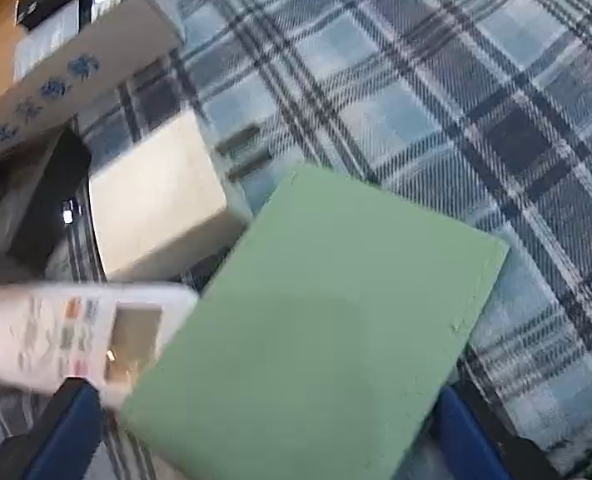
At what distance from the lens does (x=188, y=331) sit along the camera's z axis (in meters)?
0.13

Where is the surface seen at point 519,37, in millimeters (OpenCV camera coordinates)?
(76, -68, 151)

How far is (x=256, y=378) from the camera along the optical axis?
0.12m

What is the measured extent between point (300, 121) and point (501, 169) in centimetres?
7.0

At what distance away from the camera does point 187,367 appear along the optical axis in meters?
0.13

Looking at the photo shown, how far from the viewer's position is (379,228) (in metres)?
0.14

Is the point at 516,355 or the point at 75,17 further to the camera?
the point at 75,17

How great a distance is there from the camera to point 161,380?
0.423ft

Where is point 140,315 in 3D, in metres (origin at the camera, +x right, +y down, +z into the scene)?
(-0.047, 0.023, 0.149)

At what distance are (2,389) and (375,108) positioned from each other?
0.587ft

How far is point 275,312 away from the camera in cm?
13.1

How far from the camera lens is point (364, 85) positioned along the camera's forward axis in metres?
0.17

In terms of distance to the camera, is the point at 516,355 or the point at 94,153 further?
the point at 94,153

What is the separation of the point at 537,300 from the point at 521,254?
0.044 ft

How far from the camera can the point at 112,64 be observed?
0.21 metres

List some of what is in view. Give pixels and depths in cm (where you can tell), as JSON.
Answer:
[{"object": "white remote", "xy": [67, 334], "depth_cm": 15.8}, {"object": "flat green card", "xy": [315, 349], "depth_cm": 12.4}, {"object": "white charger block", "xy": [162, 200], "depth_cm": 15.6}, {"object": "black tray", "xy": [9, 210]}]

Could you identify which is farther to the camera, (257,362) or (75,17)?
(75,17)

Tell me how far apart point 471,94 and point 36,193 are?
0.16 meters
